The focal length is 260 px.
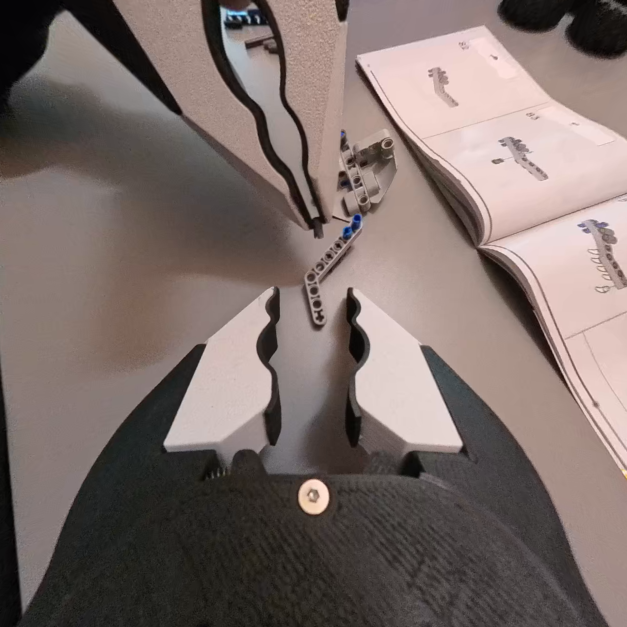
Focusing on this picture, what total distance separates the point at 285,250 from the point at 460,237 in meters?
0.116

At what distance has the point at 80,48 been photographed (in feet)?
0.744

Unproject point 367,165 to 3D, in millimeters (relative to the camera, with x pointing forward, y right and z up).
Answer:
(179, 37, 101)

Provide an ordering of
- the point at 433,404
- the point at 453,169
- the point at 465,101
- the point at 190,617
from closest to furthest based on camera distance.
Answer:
the point at 190,617 → the point at 433,404 → the point at 453,169 → the point at 465,101

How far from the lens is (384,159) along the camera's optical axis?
17.0cm

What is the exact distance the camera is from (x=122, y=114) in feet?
0.671

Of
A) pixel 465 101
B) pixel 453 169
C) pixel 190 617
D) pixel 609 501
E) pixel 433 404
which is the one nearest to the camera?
pixel 190 617

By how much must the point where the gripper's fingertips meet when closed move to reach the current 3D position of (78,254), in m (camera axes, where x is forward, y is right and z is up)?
(0.015, -0.150, 0.023)

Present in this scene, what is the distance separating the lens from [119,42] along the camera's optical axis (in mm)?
81

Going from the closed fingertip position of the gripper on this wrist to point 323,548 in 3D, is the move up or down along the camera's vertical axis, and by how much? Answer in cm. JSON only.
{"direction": "down", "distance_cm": 5.3}

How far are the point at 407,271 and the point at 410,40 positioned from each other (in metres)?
0.227

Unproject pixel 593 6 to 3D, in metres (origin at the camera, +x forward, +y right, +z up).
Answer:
(0.215, 0.229, 0.251)

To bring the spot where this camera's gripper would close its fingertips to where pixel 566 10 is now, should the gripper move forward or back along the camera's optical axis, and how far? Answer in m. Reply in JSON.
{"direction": "forward", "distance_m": 0.077}

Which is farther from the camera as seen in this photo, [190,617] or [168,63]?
[168,63]

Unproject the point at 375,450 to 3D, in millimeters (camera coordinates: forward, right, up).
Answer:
(71, 17, -37)

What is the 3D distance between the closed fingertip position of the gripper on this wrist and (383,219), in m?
0.072

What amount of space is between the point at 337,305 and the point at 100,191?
183 mm

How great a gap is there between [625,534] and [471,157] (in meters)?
0.219

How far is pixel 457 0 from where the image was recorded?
9.89 inches

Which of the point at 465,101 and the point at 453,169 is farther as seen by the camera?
the point at 465,101

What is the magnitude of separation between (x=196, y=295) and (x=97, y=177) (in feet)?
0.398

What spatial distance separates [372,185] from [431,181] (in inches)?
2.00

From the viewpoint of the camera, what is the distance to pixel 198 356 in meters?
0.087

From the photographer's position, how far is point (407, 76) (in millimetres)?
215

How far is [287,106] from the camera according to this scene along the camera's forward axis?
9.2cm

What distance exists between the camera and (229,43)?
0.230 m
